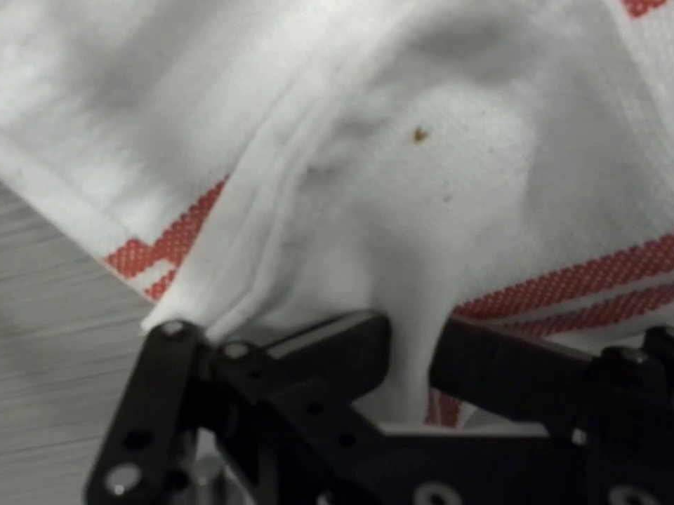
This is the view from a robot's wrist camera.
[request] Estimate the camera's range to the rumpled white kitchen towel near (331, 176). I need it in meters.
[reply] 0.128 meters
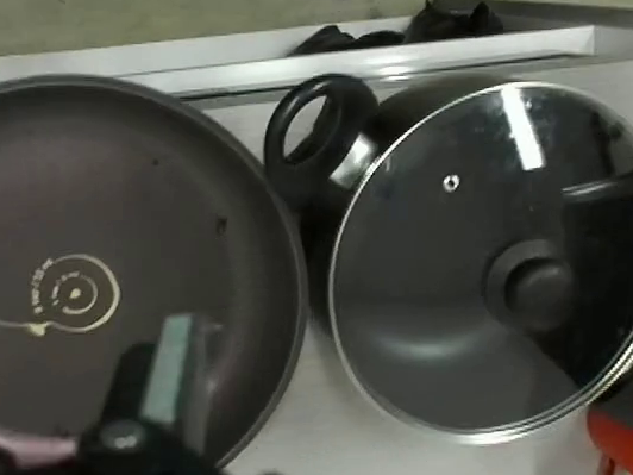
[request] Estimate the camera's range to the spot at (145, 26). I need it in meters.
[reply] 1.414 meters
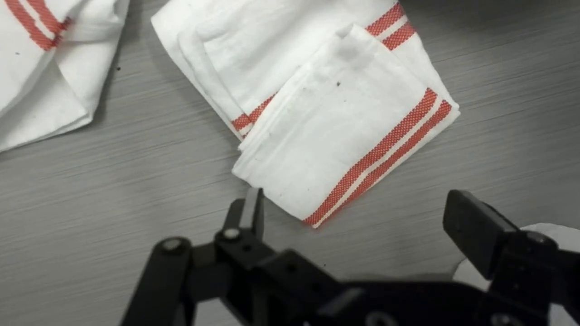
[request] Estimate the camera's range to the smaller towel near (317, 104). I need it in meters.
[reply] 0.246 meters
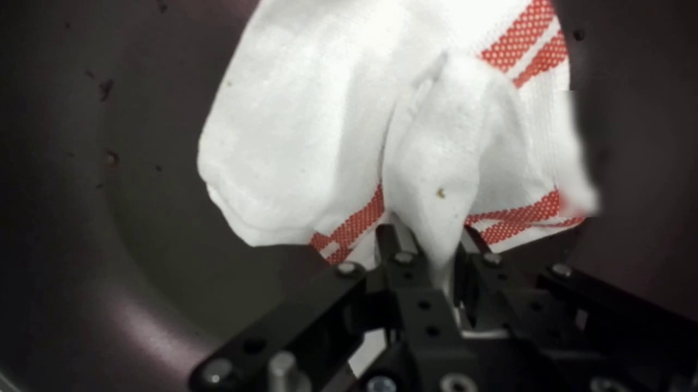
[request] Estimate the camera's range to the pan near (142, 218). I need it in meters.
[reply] 0.196 meters
